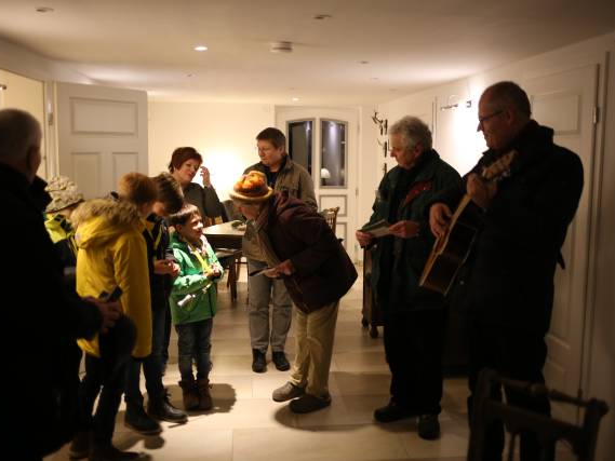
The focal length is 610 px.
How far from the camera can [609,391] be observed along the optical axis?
9.61 ft

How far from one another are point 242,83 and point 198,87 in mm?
686

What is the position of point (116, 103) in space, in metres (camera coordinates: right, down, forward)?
(-1.59, -1.06, 5.12)

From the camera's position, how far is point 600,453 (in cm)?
294

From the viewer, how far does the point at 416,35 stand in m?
3.35

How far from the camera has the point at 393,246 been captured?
3025 mm

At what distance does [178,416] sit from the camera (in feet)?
10.4

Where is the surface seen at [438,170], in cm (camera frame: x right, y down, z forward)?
(62, -29, 287)

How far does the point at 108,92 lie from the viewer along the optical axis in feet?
16.5

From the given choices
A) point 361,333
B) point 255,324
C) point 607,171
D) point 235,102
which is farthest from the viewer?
point 235,102

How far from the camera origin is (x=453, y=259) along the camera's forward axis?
7.71 ft

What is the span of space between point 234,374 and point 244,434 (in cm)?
87

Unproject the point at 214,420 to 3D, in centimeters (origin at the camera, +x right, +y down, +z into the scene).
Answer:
(-49, 100, 323)

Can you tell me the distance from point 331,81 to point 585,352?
3428mm

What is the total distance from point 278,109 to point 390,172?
569 cm

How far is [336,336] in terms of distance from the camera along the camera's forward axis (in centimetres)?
485

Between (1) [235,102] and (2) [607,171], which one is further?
(1) [235,102]

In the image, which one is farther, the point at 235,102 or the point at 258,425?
the point at 235,102

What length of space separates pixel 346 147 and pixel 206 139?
78.7 inches

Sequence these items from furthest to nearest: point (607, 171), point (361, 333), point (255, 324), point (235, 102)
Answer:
1. point (235, 102)
2. point (361, 333)
3. point (255, 324)
4. point (607, 171)

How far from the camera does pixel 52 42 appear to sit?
3.86 m

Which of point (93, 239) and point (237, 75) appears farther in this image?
point (237, 75)

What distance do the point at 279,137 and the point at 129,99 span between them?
6.58 feet
